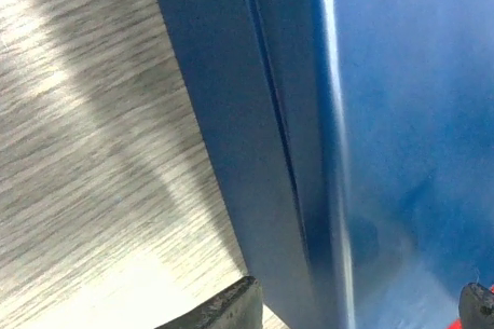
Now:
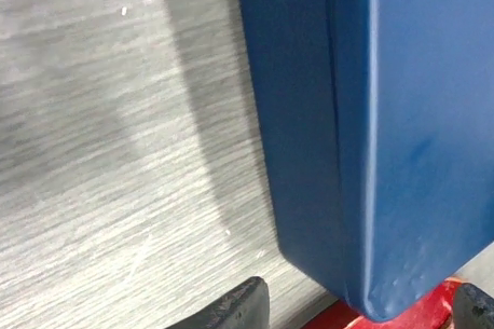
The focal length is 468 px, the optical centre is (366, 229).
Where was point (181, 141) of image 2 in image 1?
[96, 168]
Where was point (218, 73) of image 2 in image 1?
[128, 69]
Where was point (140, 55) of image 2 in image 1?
[0, 62]
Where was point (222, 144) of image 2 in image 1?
[157, 159]
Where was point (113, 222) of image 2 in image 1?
[26, 283]
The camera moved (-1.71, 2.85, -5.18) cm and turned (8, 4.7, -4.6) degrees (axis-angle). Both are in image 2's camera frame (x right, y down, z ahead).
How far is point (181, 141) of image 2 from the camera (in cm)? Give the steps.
In image 1: (96, 168)
Lens distortion: small
With the camera's turn undone = (96, 168) rotated by (-8, -4.7, 4.6) degrees = (49, 208)
Parallax in x = 49 - 181 = -132 px
Pixels from centre = 49 - 366 = -317 px
Depth = (focal length * move right - pixels from centre * move ahead) / parallax = (468 * (-1.71) - (-317) * (-5.18)) / (-132) = (-800.28 - 1642.06) / (-132) = -2442.34 / (-132) = 18.5 cm
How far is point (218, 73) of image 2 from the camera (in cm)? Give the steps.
In image 1: (128, 69)
Lens distortion: small
With the camera's turn undone = (128, 69) rotated by (-8, -4.7, 4.6) degrees = (100, 114)
Parallax in x = 100 - 218 = -118 px
Pixels from centre = 100 - 366 = -266 px
Depth = (focal length * move right - pixels from centre * move ahead) / parallax = (468 * (-1.71) - (-266) * (-5.18)) / (-118) = (-800.28 - 1377.88) / (-118) = -2178.16 / (-118) = 18.5 cm
